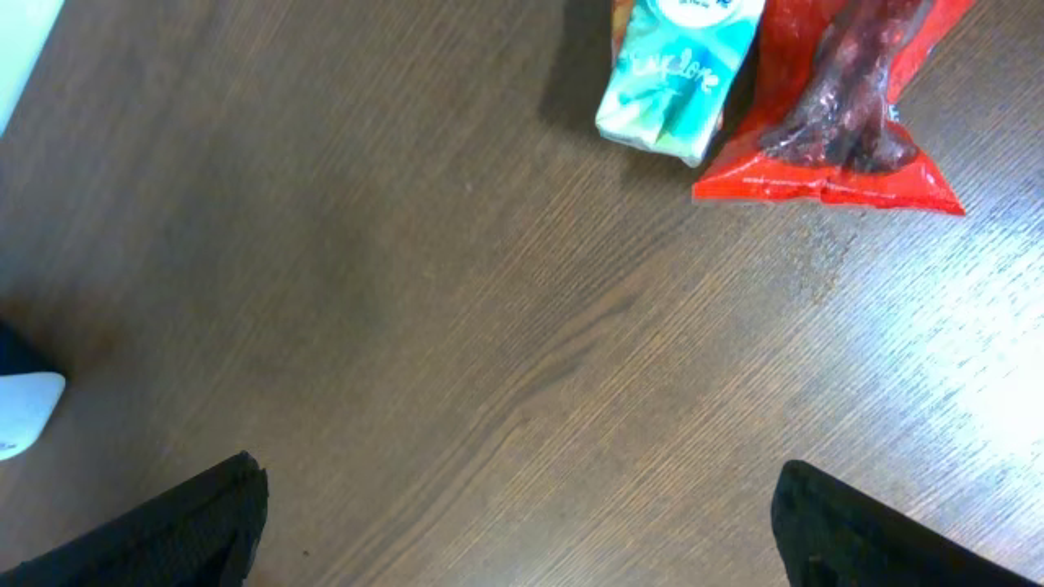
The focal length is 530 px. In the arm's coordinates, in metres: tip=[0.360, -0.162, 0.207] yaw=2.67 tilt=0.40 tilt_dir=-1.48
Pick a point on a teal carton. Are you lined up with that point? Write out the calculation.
Teal carton: pixel (676, 66)
Going straight down, the gripper lands at: (601, 318)
Gap right in the image ≈ 0.034 m
Gap up in the image ≈ 0.122 m
Image right, in the arm's axes = (cos(yaw), sin(yaw)) = (cos(2.67), sin(2.67)) = (-0.891, 0.454)
Image up, in the arm's axes = (-sin(yaw), cos(yaw)) = (-0.454, -0.891)
Move = gap right × image right + gap up × image up = 0.034 × (-0.891, 0.454) + 0.122 × (-0.454, -0.891) = (-0.086, -0.093) m
Goal = tip + move = (0.360, -0.162) + (-0.086, -0.093) = (0.274, -0.255) m
Distance to move = √((-0.086)² + (-0.093)²) = 0.127 m
Lined up (within 0.02 m)? 0.127 ≥ 0.02, so no
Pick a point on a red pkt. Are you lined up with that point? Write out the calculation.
Red pkt: pixel (840, 121)
Going straight down, the gripper lands at: (601, 318)
Gap right in the image ≈ 0.102 m
Gap up in the image ≈ 0.095 m
Image right, in the arm's axes = (cos(yaw), sin(yaw)) = (cos(2.67), sin(2.67)) = (-0.891, 0.454)
Image up, in the arm's axes = (-sin(yaw), cos(yaw)) = (-0.454, -0.891)
Move = gap right × image right + gap up × image up = 0.102 × (-0.891, 0.454) + 0.095 × (-0.454, -0.891) = (-0.134, -0.038) m
Goal = tip + move = (0.360, -0.162) + (-0.134, -0.038) = (0.226, -0.200) m
Distance to move = √((-0.134)² + (-0.038)²) = 0.139 m
Lined up (within 0.02 m)? 0.139 ≥ 0.02, so no
